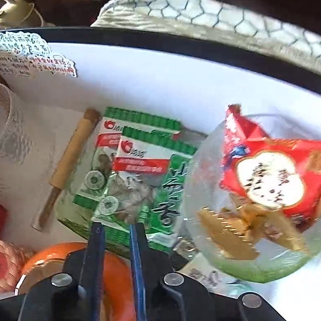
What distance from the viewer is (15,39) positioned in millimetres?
155

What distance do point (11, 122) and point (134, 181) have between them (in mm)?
151

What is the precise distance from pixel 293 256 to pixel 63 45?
19.0cm

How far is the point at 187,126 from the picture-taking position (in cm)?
19.2

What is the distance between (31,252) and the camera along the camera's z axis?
0.600 feet

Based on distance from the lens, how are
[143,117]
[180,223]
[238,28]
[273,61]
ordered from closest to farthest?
[273,61], [180,223], [143,117], [238,28]

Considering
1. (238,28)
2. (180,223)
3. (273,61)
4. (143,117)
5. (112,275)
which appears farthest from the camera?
(238,28)

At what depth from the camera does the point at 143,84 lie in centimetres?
16.4

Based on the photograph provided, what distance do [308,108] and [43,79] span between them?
0.201 meters

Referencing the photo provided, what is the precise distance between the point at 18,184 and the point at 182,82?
0.575 feet

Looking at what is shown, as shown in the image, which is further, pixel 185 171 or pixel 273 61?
pixel 185 171

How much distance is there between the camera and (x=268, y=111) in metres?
0.131

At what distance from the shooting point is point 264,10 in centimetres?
68.0

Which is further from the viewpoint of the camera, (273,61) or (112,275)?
(112,275)

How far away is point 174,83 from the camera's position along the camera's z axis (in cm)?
15.1

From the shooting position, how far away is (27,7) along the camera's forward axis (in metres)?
0.712

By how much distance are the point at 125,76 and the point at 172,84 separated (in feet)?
0.111

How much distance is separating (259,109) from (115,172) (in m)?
0.112

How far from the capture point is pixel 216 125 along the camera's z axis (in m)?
0.170

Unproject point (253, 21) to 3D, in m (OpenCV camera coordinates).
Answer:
(0.124, -0.173, 0.273)

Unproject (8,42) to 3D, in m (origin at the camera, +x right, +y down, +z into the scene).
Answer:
(-0.116, -0.096, 0.161)

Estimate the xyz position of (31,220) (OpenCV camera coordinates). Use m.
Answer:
(-0.113, 0.053, 0.200)

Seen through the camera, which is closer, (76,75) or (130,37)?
(130,37)
